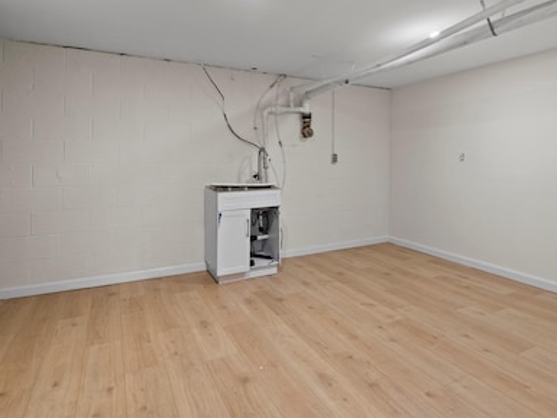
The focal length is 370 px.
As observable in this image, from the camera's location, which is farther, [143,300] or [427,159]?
[427,159]

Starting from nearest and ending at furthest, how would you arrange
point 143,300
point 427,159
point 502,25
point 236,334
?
1. point 502,25
2. point 236,334
3. point 143,300
4. point 427,159

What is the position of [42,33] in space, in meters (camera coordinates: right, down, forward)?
(-1.90, -1.48, 3.40)

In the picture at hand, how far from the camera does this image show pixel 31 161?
149 inches

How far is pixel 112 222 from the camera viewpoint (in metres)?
4.09

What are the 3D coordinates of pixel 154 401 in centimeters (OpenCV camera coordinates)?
(-59, 96, 216)

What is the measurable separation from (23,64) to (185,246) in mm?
2201

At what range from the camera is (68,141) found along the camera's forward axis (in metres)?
3.87

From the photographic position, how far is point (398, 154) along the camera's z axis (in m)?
5.04

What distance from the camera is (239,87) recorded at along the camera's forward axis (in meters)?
4.34

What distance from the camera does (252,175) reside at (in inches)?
179

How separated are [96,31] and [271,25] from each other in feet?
4.78

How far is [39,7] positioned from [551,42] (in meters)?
3.96

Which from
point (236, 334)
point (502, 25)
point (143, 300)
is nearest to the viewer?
point (502, 25)

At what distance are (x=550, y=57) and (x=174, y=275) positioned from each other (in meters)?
4.35

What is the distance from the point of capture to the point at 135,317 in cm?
325

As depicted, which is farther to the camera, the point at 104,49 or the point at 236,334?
the point at 104,49

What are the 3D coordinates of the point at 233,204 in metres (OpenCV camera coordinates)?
(-0.40, -0.06, 3.87)

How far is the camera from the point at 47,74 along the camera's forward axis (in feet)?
12.2

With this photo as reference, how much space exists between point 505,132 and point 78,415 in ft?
12.9

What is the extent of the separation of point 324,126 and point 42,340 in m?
3.43

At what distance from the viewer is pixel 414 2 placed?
2191 millimetres

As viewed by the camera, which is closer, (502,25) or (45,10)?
(502,25)
